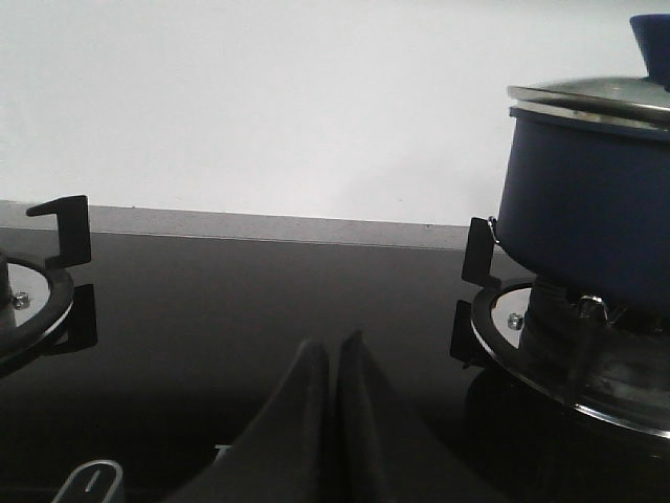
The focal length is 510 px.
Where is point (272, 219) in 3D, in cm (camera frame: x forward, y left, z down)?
(55.3, 6.8, -1.2)

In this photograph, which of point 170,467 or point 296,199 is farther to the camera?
point 296,199

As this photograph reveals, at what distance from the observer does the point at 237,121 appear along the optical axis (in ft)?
1.741

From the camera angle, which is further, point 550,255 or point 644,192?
point 550,255

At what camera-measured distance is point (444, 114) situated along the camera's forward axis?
1.769 ft

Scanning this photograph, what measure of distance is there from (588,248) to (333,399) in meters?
0.197

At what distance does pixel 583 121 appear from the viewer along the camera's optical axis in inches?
9.52

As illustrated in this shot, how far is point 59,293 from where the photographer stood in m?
0.344

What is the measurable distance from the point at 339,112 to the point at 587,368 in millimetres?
348

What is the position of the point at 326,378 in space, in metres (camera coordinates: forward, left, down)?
(0.092, 0.002, 0.026)

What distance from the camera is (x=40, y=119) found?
1.714 ft

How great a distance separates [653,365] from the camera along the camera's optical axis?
0.866 ft

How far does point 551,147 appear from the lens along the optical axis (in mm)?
263

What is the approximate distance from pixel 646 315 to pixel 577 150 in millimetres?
93

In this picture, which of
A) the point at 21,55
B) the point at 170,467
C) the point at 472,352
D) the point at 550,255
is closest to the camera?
the point at 170,467

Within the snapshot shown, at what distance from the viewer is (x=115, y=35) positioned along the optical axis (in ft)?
1.634

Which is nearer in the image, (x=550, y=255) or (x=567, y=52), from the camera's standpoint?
(x=550, y=255)

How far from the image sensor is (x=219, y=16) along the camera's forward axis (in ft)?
1.629

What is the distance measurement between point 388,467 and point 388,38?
0.503 metres

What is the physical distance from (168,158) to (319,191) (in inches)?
6.39

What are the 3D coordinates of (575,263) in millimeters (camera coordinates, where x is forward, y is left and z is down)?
(260, -120, 16)

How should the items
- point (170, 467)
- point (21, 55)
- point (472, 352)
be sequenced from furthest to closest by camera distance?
point (21, 55)
point (472, 352)
point (170, 467)

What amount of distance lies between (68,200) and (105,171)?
0.619 ft
